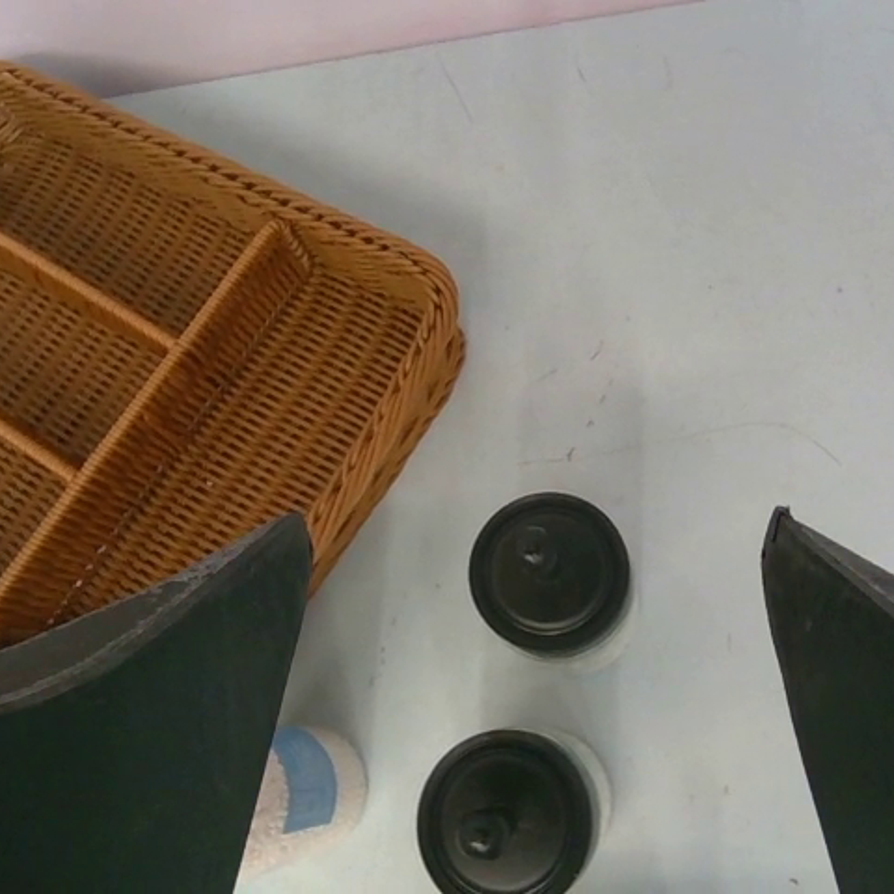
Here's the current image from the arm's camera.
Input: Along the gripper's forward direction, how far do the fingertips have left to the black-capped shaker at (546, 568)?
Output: about 2.9 in
